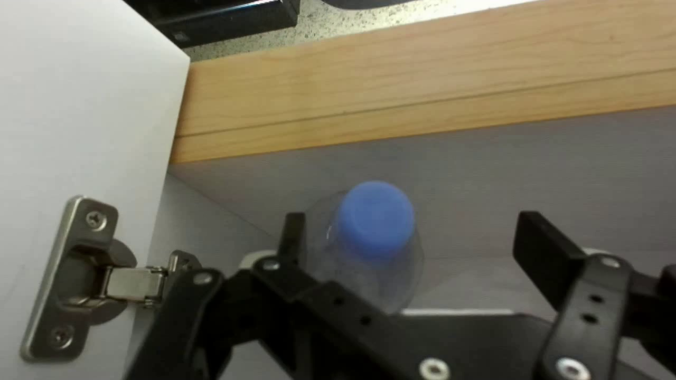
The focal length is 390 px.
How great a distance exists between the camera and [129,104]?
0.19 meters

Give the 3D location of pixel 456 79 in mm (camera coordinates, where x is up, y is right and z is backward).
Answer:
(53, 55, -184)

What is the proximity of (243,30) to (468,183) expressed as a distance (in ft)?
1.44

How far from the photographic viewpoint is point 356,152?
0.19 metres

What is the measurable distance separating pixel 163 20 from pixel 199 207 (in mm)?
398

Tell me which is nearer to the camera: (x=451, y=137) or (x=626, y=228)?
(x=451, y=137)

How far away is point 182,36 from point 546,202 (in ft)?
1.70

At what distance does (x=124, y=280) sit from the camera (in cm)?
16.9

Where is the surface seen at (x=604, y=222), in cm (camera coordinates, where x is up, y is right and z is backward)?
(-2.4, 19.9, -29.2)

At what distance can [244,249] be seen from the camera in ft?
0.97

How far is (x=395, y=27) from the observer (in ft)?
0.68

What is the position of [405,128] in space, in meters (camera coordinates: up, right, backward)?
(0.029, 0.031, -0.181)

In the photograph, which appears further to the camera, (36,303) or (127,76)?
(127,76)

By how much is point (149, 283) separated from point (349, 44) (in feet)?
0.51

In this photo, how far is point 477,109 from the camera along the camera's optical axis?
0.576 ft

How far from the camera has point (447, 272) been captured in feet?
1.36

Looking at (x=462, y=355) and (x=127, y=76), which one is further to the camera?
(x=127, y=76)

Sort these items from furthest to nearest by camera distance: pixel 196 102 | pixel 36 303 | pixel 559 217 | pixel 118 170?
pixel 559 217, pixel 196 102, pixel 118 170, pixel 36 303

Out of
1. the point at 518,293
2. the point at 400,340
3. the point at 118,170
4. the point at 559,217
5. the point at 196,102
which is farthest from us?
the point at 518,293

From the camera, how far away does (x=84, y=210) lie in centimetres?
15.7

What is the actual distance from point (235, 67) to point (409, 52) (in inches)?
3.92

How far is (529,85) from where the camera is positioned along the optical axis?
0.17m

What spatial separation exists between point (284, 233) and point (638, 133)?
0.534 feet
